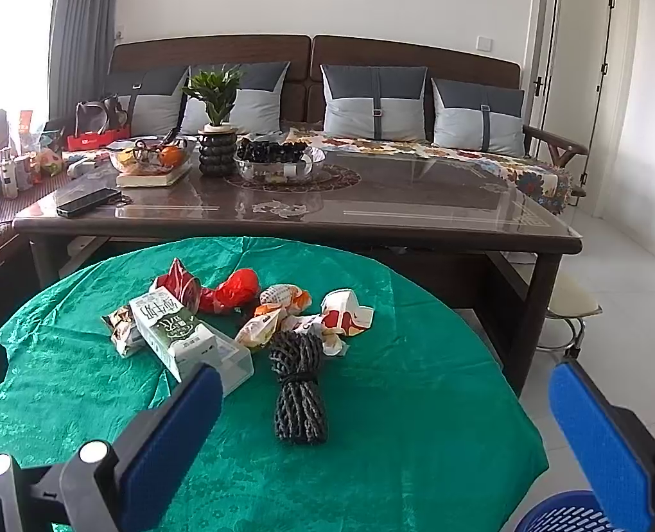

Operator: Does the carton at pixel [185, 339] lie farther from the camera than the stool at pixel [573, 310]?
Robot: No
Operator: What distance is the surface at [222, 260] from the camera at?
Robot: ~0.64 metres
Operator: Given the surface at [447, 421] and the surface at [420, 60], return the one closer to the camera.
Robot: The surface at [447, 421]
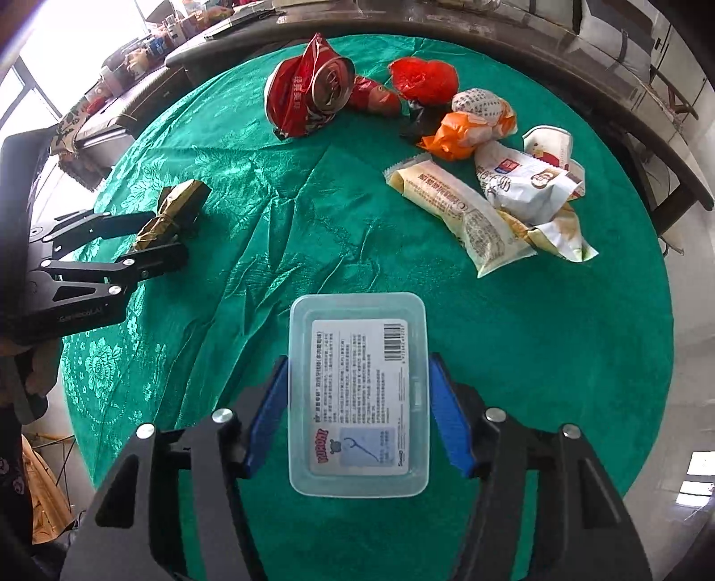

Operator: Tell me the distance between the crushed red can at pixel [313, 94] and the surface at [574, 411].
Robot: ~0.28 metres
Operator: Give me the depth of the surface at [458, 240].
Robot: ~0.16 metres
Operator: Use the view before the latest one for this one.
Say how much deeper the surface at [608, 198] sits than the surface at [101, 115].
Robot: ~0.72 metres
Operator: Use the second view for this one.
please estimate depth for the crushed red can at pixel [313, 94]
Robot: ~0.16 metres
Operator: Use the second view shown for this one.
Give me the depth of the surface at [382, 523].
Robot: ~0.11 metres
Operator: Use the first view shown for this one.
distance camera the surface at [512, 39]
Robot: ~2.00 metres
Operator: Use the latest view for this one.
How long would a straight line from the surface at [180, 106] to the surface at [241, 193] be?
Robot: ~0.25 metres
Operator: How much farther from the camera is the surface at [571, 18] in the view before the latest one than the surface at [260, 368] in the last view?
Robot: 2.27 metres
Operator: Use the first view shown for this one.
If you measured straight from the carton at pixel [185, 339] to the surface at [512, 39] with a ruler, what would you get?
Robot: ~2.57 metres
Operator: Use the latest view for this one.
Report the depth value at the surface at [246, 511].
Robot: ~0.11 metres
